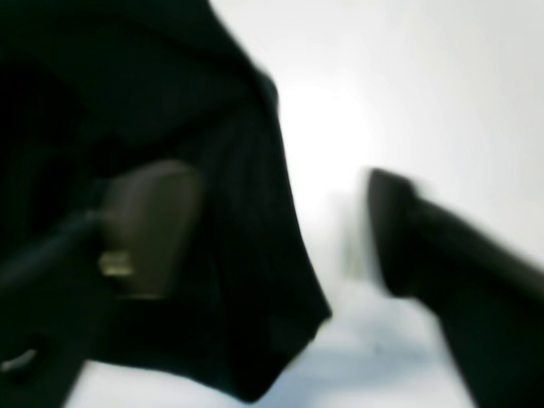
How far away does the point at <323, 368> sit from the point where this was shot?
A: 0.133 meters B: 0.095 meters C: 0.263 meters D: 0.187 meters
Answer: D
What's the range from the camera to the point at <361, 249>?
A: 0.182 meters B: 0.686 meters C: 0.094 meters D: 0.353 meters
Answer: A
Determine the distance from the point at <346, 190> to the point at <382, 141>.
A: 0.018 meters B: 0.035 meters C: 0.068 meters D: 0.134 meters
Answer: B
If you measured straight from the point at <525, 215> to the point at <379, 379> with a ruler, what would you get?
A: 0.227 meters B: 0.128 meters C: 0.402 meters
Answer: B
